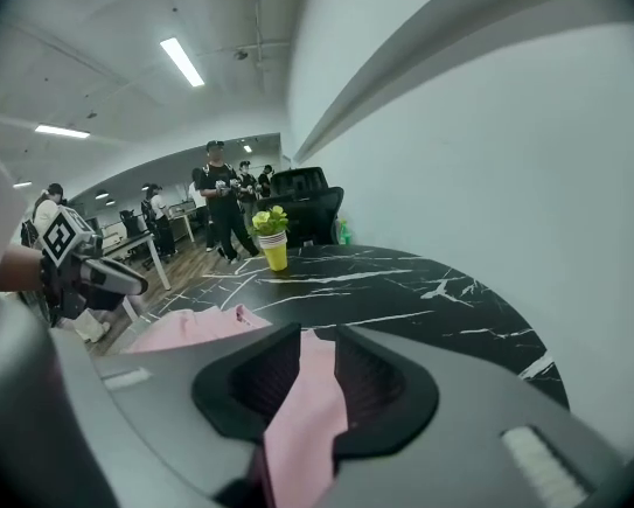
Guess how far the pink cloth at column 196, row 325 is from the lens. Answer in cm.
26.0 cm or so.
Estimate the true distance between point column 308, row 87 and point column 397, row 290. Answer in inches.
Just about 81.1 in.
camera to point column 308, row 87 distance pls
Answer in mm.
1350 mm.
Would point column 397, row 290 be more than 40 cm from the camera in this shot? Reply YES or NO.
NO
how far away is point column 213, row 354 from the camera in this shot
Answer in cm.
5.9 cm.
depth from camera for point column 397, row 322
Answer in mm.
Around 261 mm.
